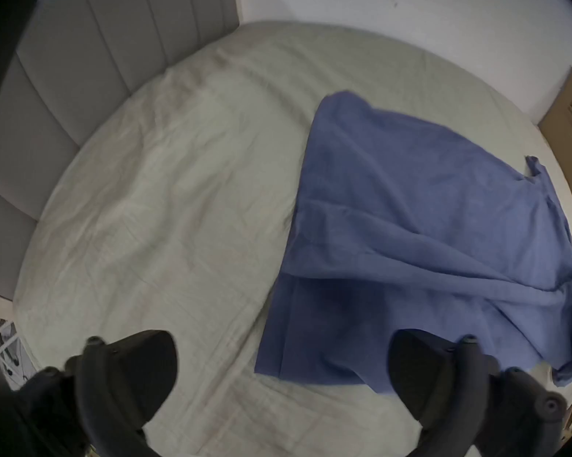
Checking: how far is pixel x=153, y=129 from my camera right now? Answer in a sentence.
The estimated depth of pixel x=153, y=129 from the camera is 23.5 cm.
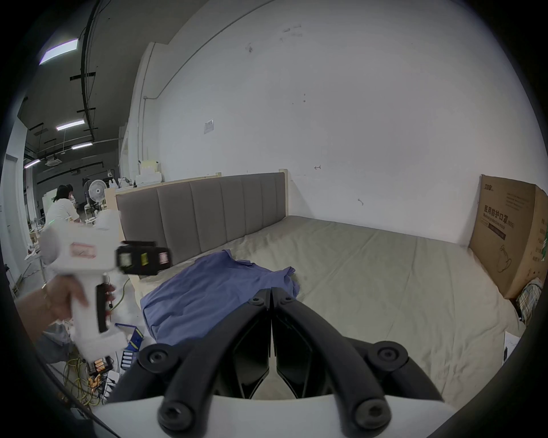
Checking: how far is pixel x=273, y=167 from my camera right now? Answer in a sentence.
The estimated depth of pixel x=273, y=167 from the camera is 138.9 cm.
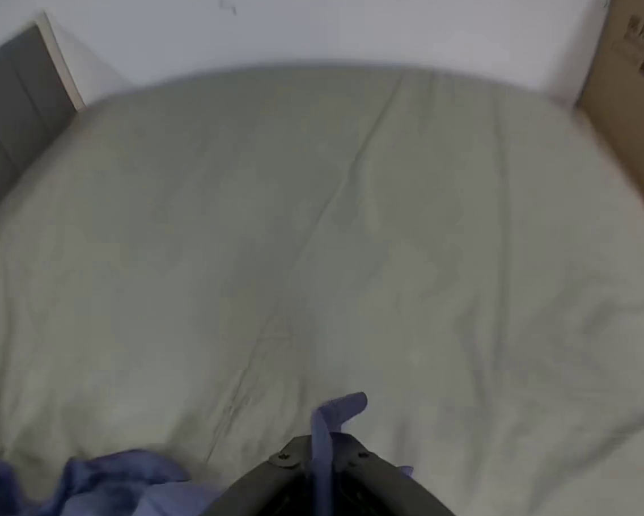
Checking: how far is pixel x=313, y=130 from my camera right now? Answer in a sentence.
The estimated depth of pixel x=313, y=130 from the camera is 47.5 cm.
